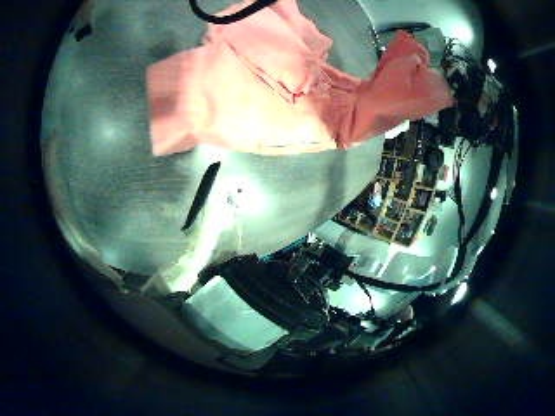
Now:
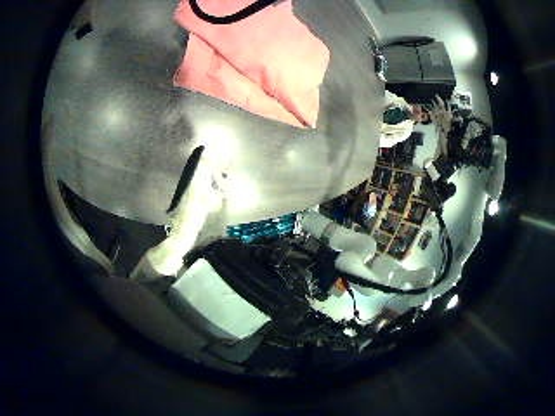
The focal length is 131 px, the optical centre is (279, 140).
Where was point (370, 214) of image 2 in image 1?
[375, 203]
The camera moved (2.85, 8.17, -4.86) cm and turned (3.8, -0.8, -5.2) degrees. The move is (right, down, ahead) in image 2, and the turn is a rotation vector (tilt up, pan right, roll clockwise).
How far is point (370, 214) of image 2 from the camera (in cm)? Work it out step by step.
In image 1: (375, 203)
Lens distortion: too large to triangulate
Depth ≈ 136.4 cm
